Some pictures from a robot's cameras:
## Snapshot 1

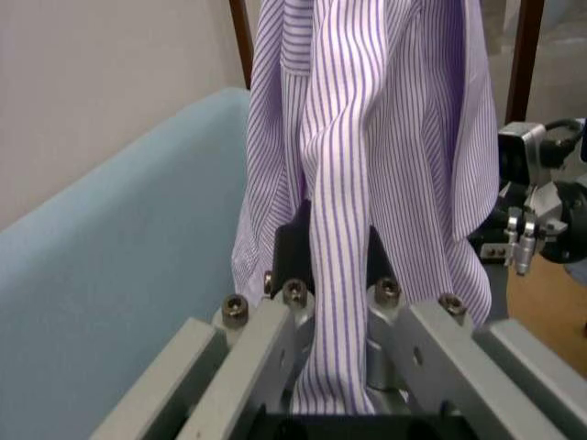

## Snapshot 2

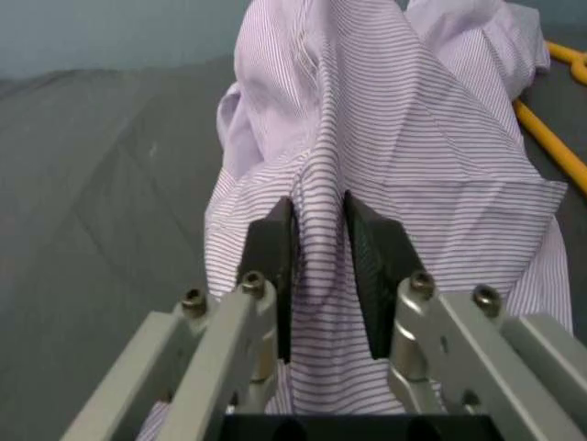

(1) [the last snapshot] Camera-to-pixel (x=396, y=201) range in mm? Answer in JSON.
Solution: {"value_mm": 184}
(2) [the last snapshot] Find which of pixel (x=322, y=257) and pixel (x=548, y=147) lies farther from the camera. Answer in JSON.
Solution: {"value": "pixel (x=548, y=147)"}
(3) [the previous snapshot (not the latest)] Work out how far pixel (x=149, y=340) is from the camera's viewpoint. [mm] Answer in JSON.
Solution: {"value_mm": 595}
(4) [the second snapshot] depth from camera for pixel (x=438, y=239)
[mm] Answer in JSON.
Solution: {"value_mm": 181}
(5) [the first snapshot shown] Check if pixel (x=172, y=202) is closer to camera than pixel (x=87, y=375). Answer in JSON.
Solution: {"value": false}
